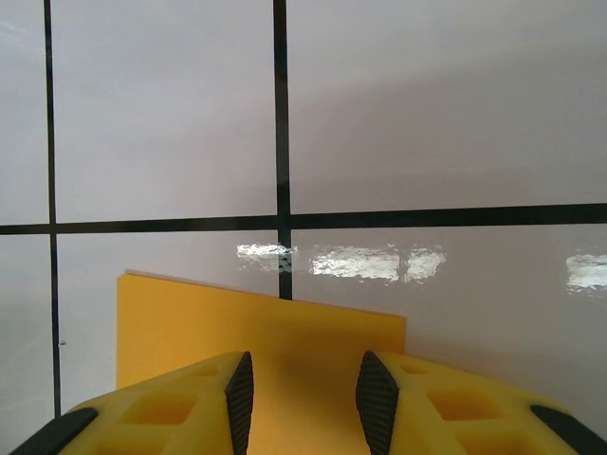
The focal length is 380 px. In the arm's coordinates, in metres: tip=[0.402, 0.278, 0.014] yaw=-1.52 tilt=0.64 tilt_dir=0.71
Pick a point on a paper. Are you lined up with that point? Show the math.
Paper: pixel (190, 322)
Going straight down, the gripper lands at: (318, 364)
Offset right in the picture ~ -0.043 m
Offset up in the picture ~ 0.008 m
Picture right, in the arm's axes = (cos(yaw), sin(yaw)) = (cos(-1.52), sin(-1.52)) = (0.051, -0.999)
Picture up, in the arm's axes = (-sin(yaw), cos(yaw)) = (0.999, 0.051)
Move = offset right * picture right + offset up * picture up = -0.043 * (0.051, -0.999) + 0.008 * (0.999, 0.051) = (0.006, 0.043) m
New position = tip + move = (0.402, 0.278) + (0.006, 0.043) = (0.408, 0.321) m
Length of the move = sqrt(0.006**2 + 0.043**2) = 0.043 m
Lined up (within 0.02 m)? 0.043 >= 0.02, so no
